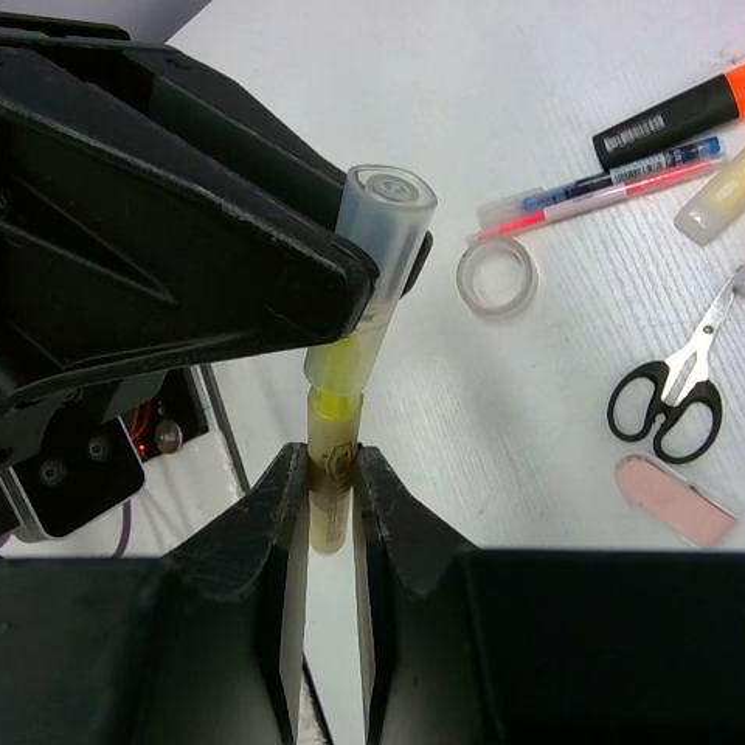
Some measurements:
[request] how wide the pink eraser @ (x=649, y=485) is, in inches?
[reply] The estimated width of the pink eraser @ (x=649, y=485) is 0.9 inches.
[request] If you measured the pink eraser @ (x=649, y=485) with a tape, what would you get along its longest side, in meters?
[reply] The physical length of the pink eraser @ (x=649, y=485) comes to roughly 0.065 meters.
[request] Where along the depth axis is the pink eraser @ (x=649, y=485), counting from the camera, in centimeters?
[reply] The distance from the camera to the pink eraser @ (x=649, y=485) is 32.8 centimeters.
